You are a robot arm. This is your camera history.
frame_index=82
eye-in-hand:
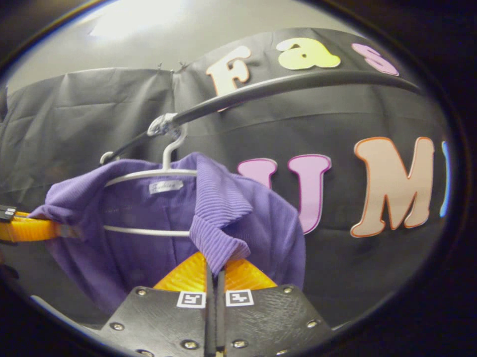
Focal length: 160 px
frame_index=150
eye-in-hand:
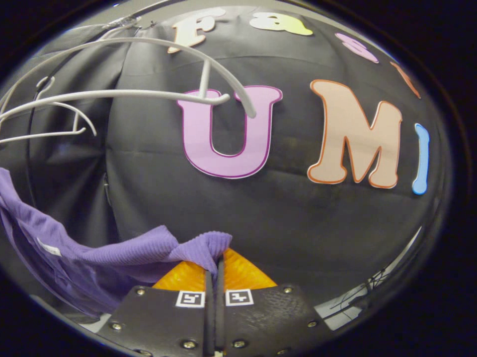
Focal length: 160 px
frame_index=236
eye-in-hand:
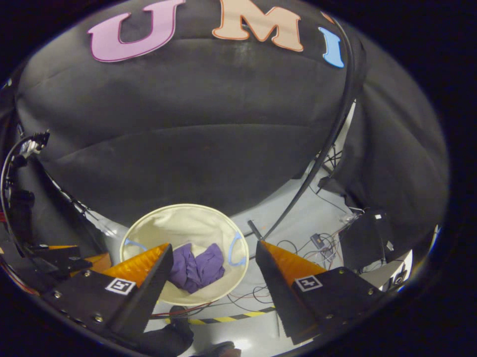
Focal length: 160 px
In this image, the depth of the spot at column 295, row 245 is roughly eight hundred fifty-nine millimetres.
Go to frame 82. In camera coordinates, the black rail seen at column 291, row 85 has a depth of one hundred eighteen millimetres.
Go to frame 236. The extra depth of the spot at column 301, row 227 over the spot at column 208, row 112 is five hundred thirty-seven millimetres.
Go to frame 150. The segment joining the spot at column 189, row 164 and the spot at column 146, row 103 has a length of two hundred ninety-three millimetres.
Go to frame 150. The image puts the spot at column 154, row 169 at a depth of four hundred fifty-four millimetres.
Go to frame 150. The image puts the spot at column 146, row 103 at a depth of four hundred nine millimetres.
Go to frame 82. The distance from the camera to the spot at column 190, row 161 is one hundred ninety-nine millimetres.
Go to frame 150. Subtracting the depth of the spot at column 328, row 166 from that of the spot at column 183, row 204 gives one hundred fourteen millimetres.
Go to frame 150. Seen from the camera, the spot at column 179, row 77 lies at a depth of three hundred eighty-one millimetres.
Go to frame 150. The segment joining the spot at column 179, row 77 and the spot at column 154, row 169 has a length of three hundred fifty-seven millimetres.
